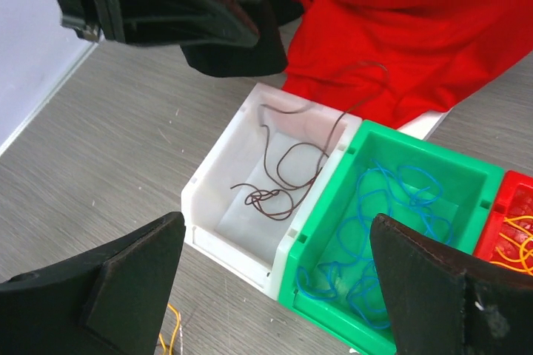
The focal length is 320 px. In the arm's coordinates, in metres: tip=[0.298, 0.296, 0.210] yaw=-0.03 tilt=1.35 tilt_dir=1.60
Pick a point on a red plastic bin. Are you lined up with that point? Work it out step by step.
Red plastic bin: at (528, 197)
Where the gripper would land if lowered straight down: (320, 284)
Error right in the image ≈ 0.173 m
Error up in the image ≈ 0.049 m
Image right, in the arm's axes = (cos(yaw), sin(yaw)) = (cos(-0.03), sin(-0.03)) = (1.000, -0.030)
Image up, in the arm's axes = (-sin(yaw), cos(yaw)) = (0.030, 1.000)
Move = error right × image right + error up × image up = 0.173 × (1.000, -0.030) + 0.049 × (0.030, 1.000) = (0.174, 0.044) m
Target = tip + move = (0.298, 0.296) + (0.174, 0.044) = (0.472, 0.340) m
Distance to move = √(0.174² + 0.044²) = 0.179 m
Lined up (within 0.02 m)? 0.179 ≥ 0.02, so no
